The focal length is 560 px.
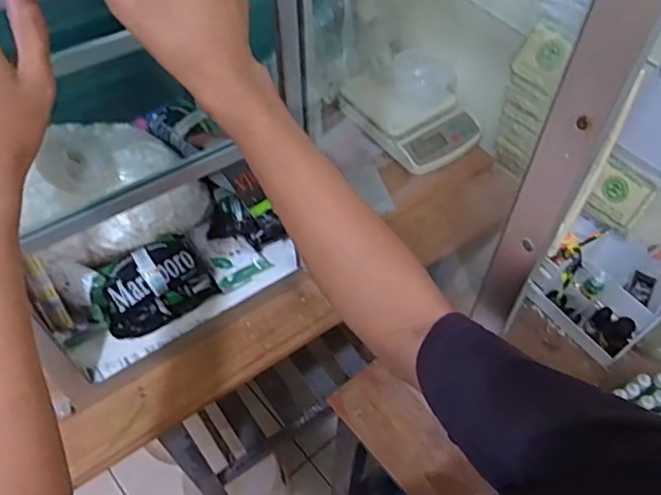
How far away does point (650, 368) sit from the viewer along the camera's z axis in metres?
0.789

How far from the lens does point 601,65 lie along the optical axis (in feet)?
0.833

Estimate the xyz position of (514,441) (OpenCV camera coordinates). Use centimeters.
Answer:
(10.9, 11.6, 32.3)

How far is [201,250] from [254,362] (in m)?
0.160

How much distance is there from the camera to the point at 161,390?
68.9 centimetres

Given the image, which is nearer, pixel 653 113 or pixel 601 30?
pixel 601 30

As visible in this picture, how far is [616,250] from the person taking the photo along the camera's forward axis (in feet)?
2.672

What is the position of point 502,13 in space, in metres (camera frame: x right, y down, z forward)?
(0.244, -0.331, 0.800)

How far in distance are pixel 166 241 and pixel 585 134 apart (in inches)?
20.84

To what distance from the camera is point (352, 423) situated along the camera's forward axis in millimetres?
750

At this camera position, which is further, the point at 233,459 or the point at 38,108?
the point at 233,459

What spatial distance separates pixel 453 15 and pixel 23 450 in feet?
2.647

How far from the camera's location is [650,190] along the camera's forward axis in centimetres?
73.2

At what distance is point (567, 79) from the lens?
273mm

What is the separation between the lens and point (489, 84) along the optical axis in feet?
2.872

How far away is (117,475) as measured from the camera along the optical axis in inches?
53.33

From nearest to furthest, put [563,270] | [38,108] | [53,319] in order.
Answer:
[38,108], [53,319], [563,270]

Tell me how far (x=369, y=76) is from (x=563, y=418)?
2.395 feet

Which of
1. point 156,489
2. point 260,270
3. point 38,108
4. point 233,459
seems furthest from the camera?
point 156,489

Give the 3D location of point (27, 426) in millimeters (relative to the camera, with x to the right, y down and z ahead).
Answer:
(-175, 104, 330)

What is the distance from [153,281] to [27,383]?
330mm

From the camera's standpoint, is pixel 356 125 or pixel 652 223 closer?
pixel 652 223

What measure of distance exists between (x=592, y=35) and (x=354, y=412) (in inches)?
23.87
